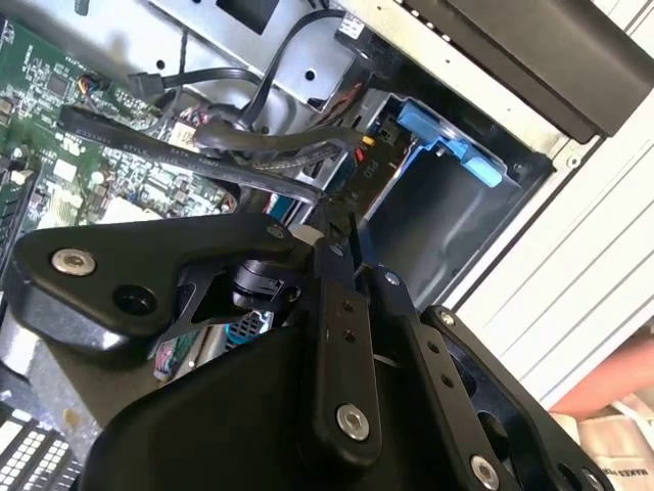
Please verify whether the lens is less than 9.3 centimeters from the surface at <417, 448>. yes
